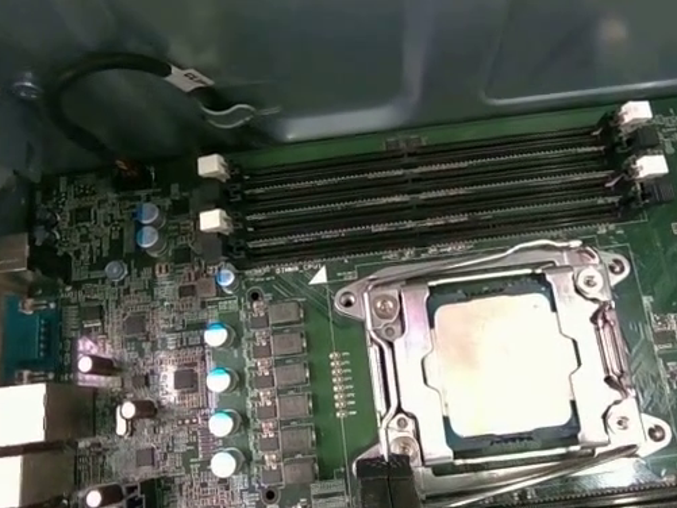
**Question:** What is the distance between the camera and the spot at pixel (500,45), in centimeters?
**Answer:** 16.5 centimeters.

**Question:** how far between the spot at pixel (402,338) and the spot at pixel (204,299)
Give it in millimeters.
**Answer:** 70 millimeters.

